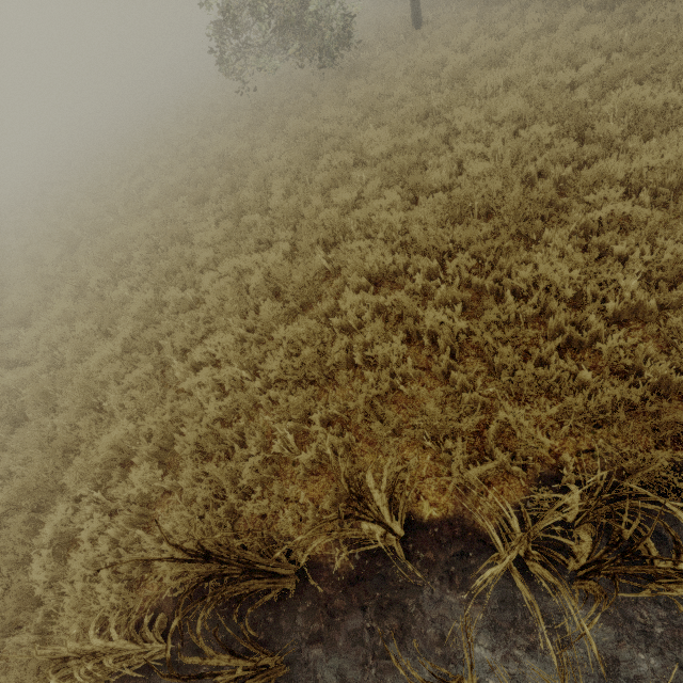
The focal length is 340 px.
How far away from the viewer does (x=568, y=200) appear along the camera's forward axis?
5273mm

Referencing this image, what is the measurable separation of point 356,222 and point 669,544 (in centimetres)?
608

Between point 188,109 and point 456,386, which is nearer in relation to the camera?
point 456,386

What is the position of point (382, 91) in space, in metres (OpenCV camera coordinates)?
(1.35, -8.25, 11.26)

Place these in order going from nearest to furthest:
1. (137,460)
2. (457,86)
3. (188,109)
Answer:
(137,460), (457,86), (188,109)

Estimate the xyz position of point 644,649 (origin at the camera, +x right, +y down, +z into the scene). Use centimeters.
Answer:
(223, 227, 252)

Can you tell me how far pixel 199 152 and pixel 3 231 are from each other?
564 inches

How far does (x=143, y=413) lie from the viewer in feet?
18.1

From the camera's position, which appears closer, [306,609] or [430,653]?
[430,653]

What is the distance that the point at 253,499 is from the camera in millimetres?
3920

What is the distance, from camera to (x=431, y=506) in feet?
11.6

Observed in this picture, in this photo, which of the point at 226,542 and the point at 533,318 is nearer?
the point at 226,542

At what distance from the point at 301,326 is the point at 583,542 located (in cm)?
393

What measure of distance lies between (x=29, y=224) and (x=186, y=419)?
21.4m

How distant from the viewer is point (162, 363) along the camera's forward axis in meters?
6.84

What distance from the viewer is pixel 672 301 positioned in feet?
12.5

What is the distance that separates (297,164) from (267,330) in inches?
238

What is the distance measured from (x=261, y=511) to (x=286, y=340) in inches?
92.3

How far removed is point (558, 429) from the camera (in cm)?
336

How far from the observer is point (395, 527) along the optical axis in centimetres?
318

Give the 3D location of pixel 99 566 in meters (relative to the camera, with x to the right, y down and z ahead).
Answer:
(-3.05, 2.83, 4.30)

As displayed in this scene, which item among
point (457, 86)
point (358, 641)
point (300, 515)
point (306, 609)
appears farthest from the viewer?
point (457, 86)

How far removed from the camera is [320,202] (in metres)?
7.58
